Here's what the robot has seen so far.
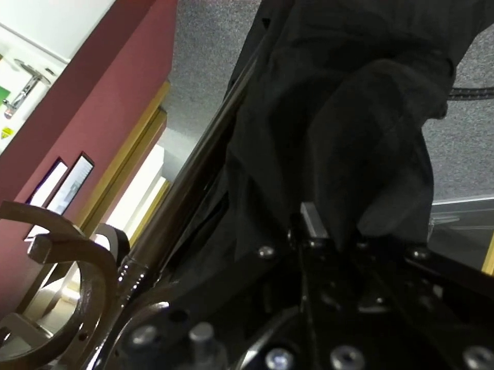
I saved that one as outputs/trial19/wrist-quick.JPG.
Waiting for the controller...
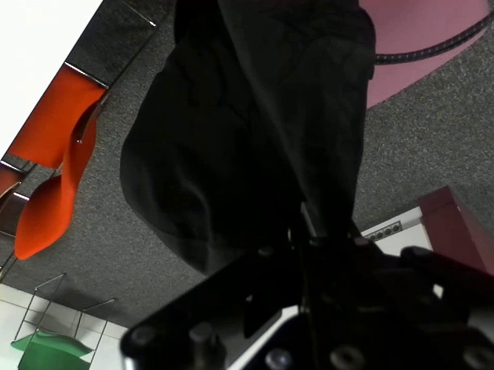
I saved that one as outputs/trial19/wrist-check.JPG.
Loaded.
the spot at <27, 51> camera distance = 0.57 metres.
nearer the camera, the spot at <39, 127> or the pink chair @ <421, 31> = The pink chair @ <421, 31>.
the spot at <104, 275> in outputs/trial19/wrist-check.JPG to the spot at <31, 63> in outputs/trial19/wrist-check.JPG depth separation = 2.08 metres.
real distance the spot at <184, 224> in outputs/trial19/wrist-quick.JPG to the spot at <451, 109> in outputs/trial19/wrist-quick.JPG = 2.13 metres.
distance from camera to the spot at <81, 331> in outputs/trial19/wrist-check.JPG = 3.04 metres.
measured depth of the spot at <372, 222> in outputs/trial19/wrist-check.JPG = 2.01 metres.
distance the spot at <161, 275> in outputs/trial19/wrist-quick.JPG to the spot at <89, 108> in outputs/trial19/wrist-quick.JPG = 1.83 metres.
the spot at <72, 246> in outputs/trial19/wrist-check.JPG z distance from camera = 2.40 metres.
